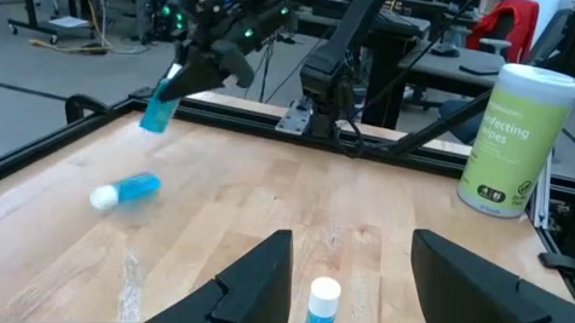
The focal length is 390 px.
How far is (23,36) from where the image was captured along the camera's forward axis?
4414mm

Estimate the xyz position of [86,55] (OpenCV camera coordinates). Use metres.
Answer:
(-2.021, -1.072, 4.125)

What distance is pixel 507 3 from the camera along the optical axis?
3214mm

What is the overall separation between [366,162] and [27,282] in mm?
517

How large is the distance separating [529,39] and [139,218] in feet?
11.835

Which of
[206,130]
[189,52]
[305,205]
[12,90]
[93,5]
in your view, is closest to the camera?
[189,52]

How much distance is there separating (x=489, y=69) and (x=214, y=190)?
1.098 metres

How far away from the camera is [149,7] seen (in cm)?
492.3

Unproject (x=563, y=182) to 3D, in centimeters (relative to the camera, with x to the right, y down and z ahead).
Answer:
(51.0, 3.8, 68.4)

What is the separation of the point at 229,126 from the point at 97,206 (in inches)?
12.92

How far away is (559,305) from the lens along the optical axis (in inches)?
2.36

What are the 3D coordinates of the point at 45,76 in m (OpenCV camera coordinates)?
(-2.028, -0.709, 3.447)

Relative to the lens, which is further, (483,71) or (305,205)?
(483,71)

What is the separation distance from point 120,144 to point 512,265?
0.608 meters

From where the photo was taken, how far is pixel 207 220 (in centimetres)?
50.0

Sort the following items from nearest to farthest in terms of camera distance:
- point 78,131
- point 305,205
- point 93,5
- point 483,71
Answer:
point 305,205, point 78,131, point 483,71, point 93,5

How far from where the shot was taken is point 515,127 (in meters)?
0.530

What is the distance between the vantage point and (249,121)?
76.1 cm

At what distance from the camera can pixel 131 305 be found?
371 millimetres

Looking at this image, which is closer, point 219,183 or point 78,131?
point 219,183

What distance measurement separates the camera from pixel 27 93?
306.4 cm

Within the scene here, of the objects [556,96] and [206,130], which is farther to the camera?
[206,130]

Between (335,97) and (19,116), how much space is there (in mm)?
2764
